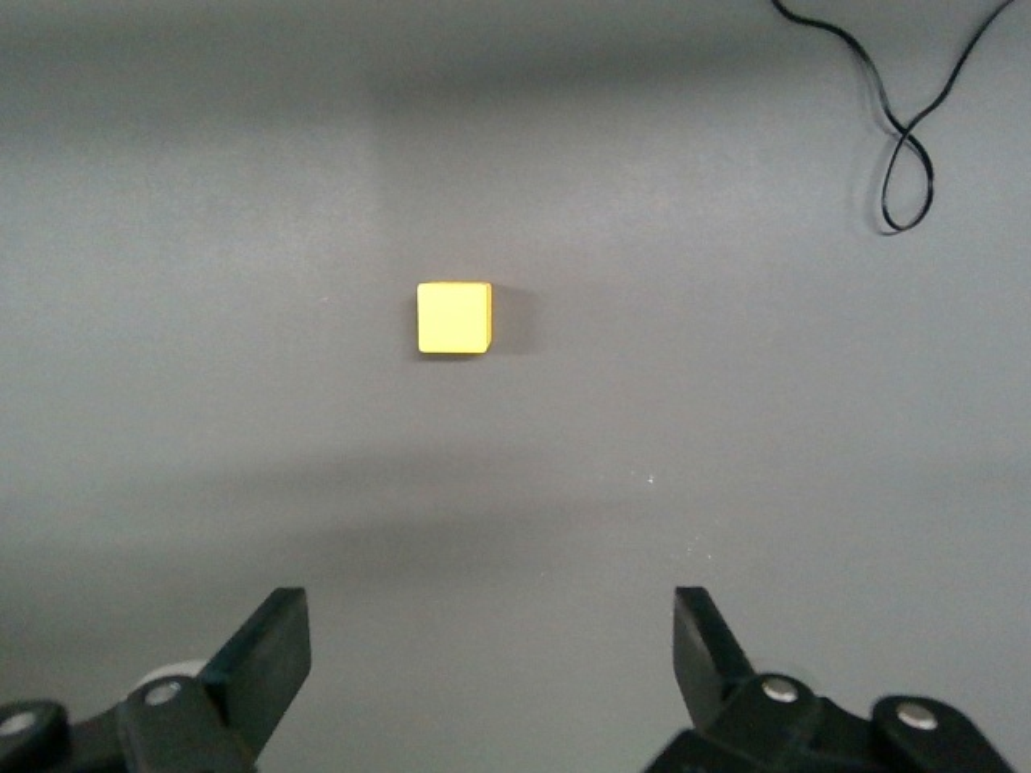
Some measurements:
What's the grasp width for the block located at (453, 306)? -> 5.3 centimetres
